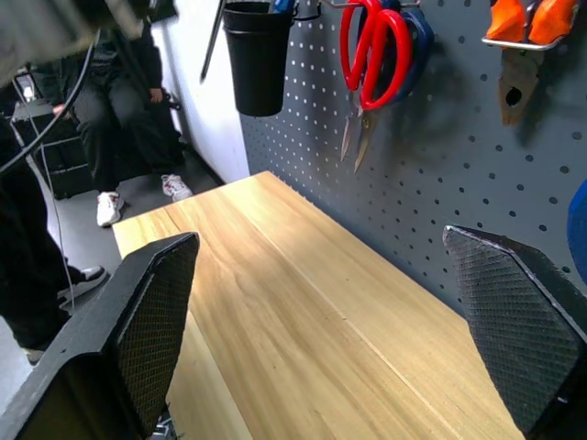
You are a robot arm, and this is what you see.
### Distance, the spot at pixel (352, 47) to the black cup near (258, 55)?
109 millimeters.

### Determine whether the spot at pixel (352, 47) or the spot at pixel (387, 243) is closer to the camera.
The spot at pixel (352, 47).

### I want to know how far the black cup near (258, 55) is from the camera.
408 millimeters.

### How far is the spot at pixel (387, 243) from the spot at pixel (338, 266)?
69 millimeters.

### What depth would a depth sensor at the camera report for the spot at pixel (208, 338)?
379 millimeters.

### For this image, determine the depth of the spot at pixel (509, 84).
245 millimeters.

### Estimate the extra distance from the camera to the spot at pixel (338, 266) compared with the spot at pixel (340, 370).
120 millimeters.

